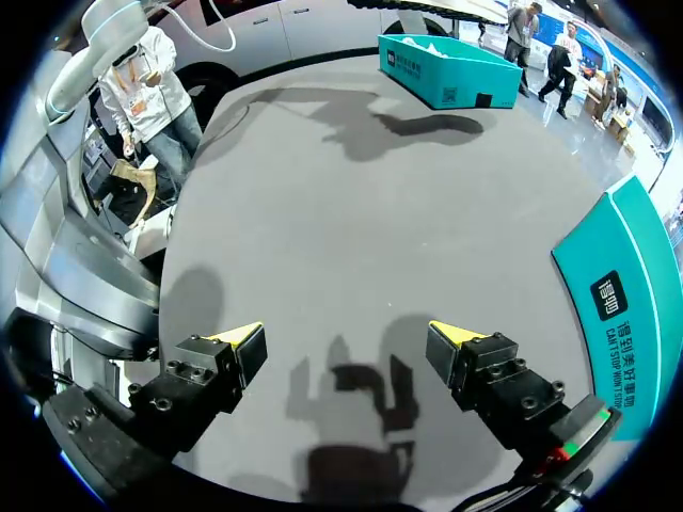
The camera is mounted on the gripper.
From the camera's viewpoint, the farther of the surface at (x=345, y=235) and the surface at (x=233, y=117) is the surface at (x=233, y=117).
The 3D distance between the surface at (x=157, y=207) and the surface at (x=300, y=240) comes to 200.2cm.
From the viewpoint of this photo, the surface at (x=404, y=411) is 18.1cm away.
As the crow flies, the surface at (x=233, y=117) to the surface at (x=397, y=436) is 81.2cm.
